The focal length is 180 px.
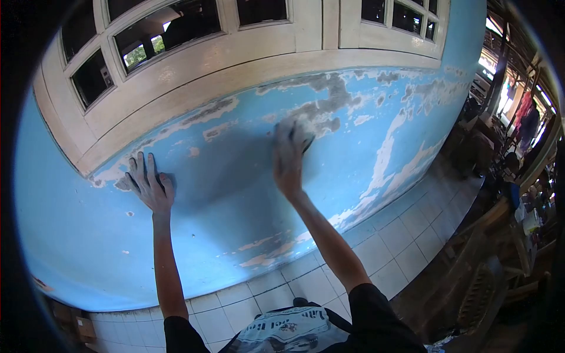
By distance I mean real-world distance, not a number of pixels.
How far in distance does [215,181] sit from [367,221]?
155.8cm

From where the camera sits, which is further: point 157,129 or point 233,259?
point 233,259

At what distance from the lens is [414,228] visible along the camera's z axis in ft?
4.804

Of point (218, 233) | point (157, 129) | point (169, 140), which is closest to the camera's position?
point (157, 129)

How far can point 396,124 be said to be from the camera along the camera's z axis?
1.951 ft

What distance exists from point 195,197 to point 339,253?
1.206 feet

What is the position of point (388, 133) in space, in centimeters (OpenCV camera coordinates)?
(37.3, -18.2, 61.8)

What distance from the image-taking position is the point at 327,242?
380 mm

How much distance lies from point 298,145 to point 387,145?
48.3cm

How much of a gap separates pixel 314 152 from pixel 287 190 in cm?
14.3

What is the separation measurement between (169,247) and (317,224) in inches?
13.75

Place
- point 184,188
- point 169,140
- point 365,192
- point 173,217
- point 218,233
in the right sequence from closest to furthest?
point 169,140, point 184,188, point 173,217, point 218,233, point 365,192

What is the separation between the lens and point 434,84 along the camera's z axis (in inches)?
19.89

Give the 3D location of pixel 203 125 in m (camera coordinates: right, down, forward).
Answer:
(-0.161, -0.101, 0.289)

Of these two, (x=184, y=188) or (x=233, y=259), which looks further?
(x=233, y=259)

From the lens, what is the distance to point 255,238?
75.4cm

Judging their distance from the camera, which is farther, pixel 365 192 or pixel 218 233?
pixel 365 192

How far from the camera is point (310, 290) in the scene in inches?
49.18

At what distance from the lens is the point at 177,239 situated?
0.501 m

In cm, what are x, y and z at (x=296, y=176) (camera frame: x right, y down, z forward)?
(1.0, -0.9, 40.3)

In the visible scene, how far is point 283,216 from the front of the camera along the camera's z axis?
71.6 centimetres

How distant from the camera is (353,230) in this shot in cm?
152.3

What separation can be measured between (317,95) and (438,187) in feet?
8.061
